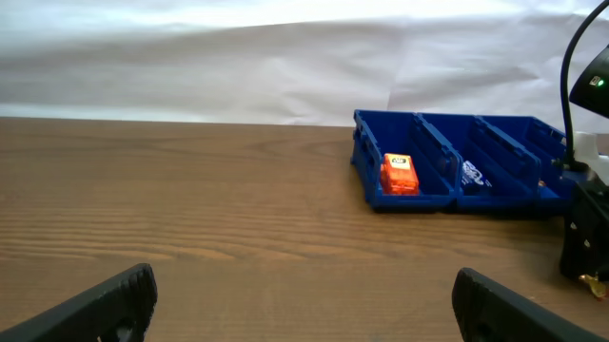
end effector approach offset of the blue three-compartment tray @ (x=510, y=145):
32.7cm
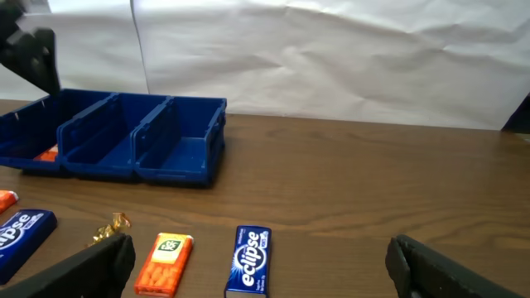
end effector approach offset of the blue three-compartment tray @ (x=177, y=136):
36.7cm
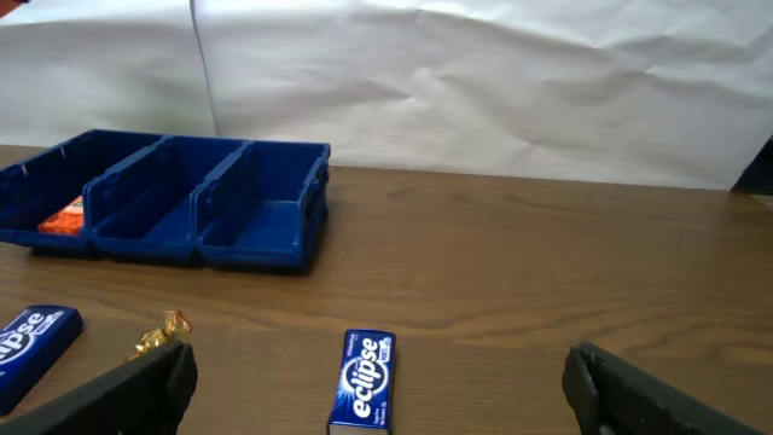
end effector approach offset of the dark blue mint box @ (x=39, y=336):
12.9cm
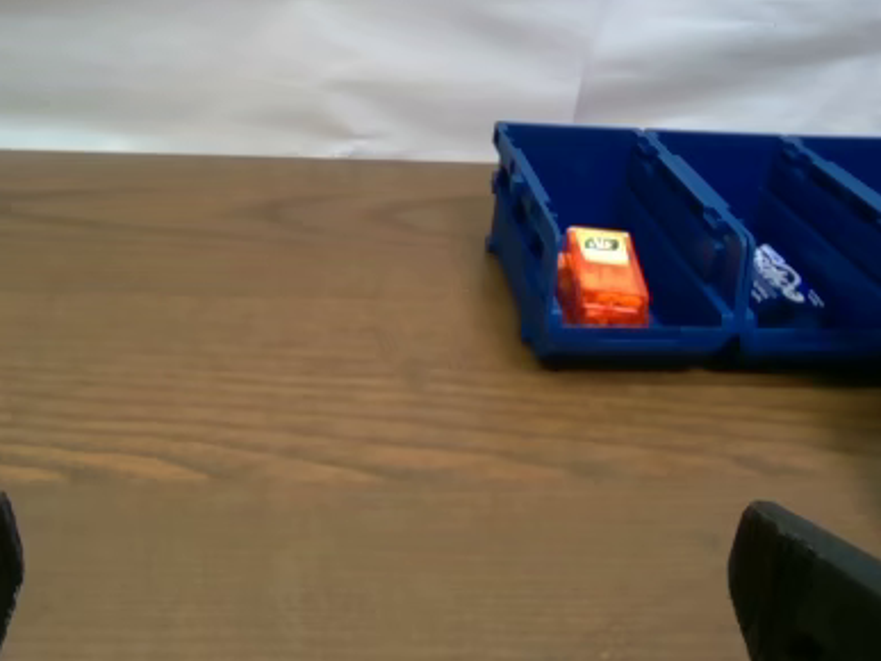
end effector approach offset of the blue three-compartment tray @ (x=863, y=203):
32.9cm
